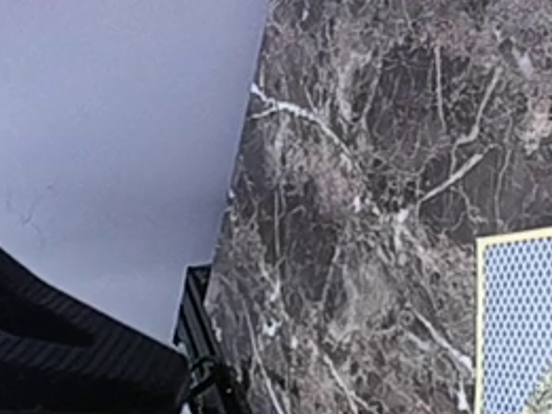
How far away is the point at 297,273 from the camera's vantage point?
16.77 inches

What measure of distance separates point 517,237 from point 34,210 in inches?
17.01

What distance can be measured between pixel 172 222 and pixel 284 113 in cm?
18.9

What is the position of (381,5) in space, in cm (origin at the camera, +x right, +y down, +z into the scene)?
(5.3, -10.0, 35.0)

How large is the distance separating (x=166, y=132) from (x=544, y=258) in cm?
39.5

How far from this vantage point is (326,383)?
37.9 cm

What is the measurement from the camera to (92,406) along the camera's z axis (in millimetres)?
95

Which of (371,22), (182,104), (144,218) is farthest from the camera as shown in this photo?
(144,218)

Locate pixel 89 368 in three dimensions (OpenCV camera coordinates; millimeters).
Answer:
(-26, 22, 97)

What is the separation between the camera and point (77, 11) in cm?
49.2

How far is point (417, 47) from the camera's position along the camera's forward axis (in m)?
0.319

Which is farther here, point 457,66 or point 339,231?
point 339,231

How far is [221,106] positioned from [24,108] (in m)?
0.151

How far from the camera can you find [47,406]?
93 mm

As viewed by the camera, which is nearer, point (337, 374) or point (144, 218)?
point (337, 374)

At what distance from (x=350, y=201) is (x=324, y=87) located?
75 millimetres

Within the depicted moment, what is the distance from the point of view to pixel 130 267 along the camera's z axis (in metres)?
0.615

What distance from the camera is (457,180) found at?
0.286 metres

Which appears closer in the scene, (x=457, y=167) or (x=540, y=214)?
(x=540, y=214)

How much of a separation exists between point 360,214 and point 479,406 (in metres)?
0.145

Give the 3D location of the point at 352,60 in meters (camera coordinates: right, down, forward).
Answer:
(0.040, -0.078, 0.378)

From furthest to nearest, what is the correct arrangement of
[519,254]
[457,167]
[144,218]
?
[144,218]
[457,167]
[519,254]

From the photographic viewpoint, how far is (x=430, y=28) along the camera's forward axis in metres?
0.310
